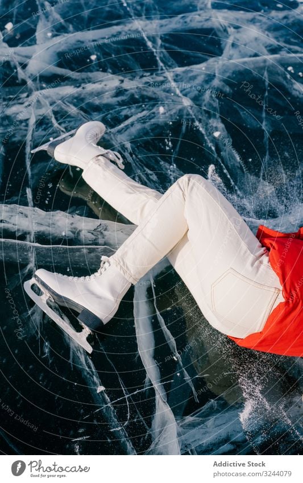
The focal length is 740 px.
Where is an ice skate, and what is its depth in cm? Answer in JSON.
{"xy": [81, 297], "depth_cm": 224.6}
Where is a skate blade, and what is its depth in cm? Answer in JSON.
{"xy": [55, 316], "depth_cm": 231.8}
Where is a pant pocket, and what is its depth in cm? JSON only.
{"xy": [241, 303], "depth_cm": 209.1}
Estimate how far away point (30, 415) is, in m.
2.231
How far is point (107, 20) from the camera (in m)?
2.833
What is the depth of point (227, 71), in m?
2.794
